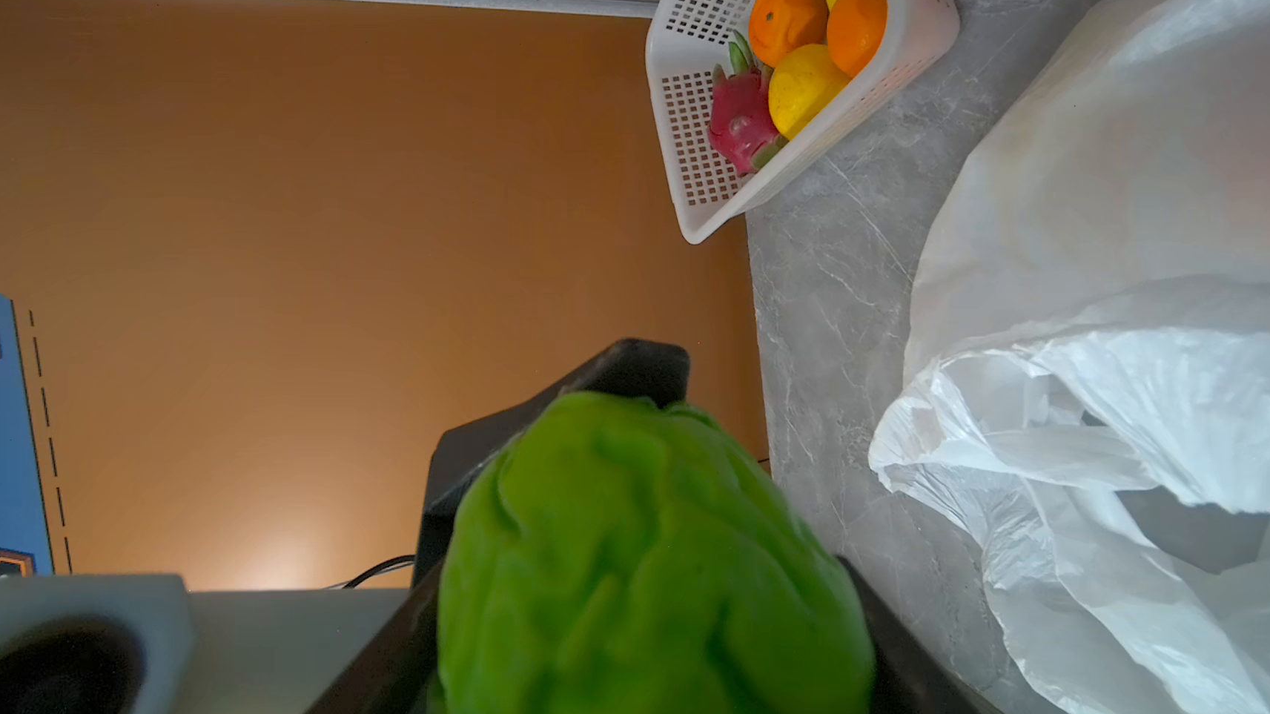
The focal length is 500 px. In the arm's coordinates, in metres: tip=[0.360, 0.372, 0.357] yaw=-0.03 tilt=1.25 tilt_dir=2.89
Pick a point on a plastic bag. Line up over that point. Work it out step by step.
Plastic bag: pixel (1145, 405)
Where the gripper would land: (1135, 437)
Gap right in the image ≈ 0.001 m
Gap up in the image ≈ 0.011 m
Image right, in the arm's axes = (cos(yaw), sin(yaw)) = (cos(-0.03), sin(-0.03)) = (1.000, -0.030)
Image up, in the arm's axes = (-sin(yaw), cos(yaw)) = (0.030, 1.000)
Move = gap right × image right + gap up × image up = 0.001 × (1.000, -0.030) + 0.011 × (0.030, 1.000) = (0.001, 0.011) m
Target = tip + move = (0.360, 0.372) + (0.001, 0.011) = (0.361, 0.383) m
Length of the move = √(0.001² + 0.011²) = 0.011 m
Lined up already (within 0.02 m)? 0.011 < 0.02, so yes
